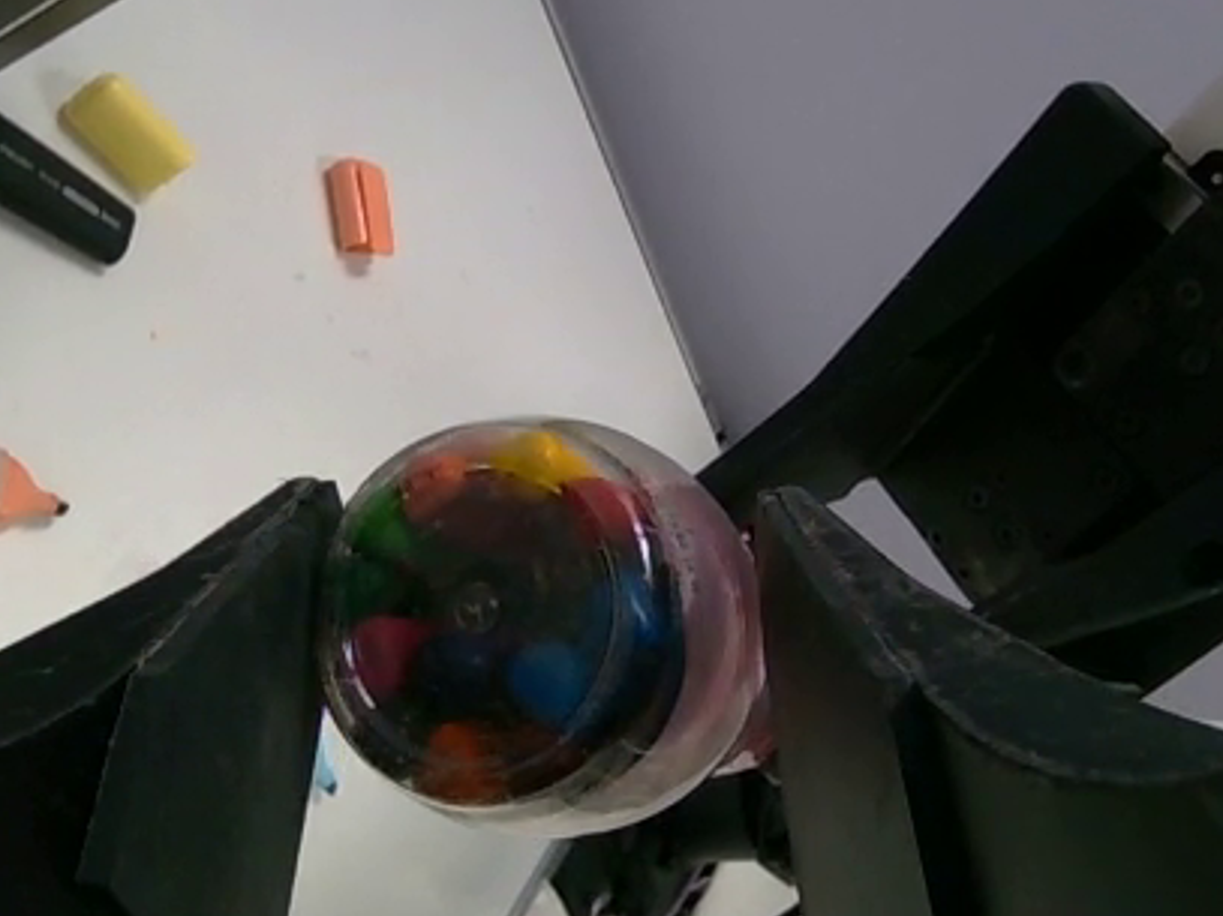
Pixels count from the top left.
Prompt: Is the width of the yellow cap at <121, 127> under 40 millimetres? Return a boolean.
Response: True

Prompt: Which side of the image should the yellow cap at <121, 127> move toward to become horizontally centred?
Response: right

